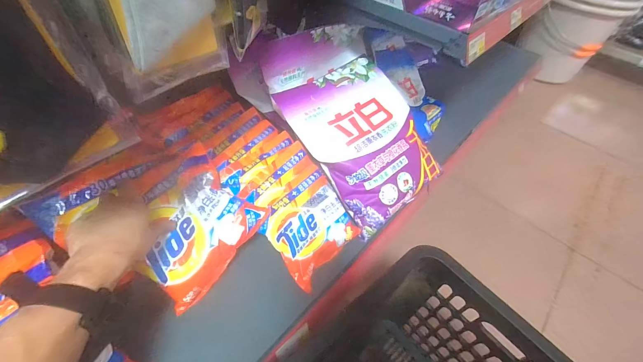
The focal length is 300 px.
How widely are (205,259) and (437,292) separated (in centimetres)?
33.4

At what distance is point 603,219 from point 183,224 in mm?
1055

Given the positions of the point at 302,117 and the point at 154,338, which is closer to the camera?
the point at 154,338

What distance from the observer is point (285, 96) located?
20.91 inches

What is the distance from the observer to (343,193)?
1.759ft

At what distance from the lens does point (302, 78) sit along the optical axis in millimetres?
582

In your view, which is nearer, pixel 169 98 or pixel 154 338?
pixel 154 338

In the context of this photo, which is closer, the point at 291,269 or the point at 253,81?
the point at 291,269

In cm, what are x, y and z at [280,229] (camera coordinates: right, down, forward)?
(-6.3, 7.5, 46.1)

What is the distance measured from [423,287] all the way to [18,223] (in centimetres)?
57.1

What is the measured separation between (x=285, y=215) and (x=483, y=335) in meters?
0.319

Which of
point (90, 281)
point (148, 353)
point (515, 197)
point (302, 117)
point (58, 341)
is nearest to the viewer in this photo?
point (58, 341)

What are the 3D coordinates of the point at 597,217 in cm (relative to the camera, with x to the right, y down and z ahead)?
(77.3, 10.1, 83.4)

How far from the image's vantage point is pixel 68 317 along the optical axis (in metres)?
0.248

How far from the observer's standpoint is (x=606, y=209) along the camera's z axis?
2.702 ft

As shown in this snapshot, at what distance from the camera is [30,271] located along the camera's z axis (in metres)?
0.319

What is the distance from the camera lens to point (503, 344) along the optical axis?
1.224 feet

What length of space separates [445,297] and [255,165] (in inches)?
14.00

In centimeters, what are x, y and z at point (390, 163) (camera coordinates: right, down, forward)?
(12.5, -3.2, 53.8)

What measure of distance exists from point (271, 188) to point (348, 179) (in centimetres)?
13.7

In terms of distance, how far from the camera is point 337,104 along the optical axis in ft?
1.855

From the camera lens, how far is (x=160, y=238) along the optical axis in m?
0.419

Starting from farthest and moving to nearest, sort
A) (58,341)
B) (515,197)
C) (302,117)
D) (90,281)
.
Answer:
1. (515,197)
2. (302,117)
3. (90,281)
4. (58,341)
